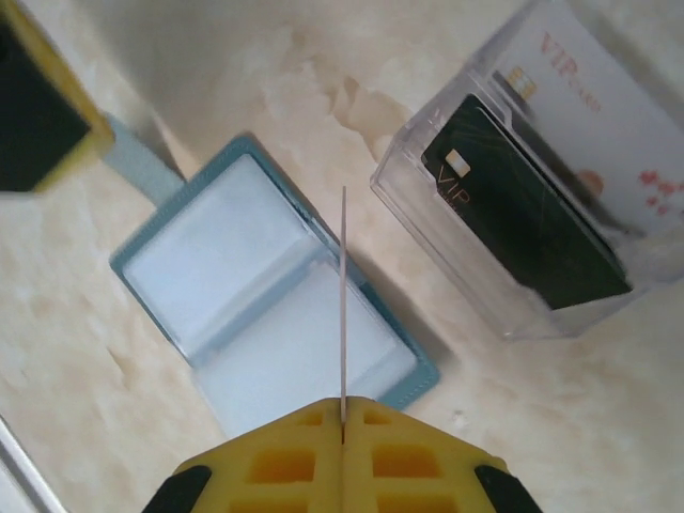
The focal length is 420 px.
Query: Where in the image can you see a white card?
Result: (599,107)
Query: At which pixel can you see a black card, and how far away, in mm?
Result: (524,214), 162 mm
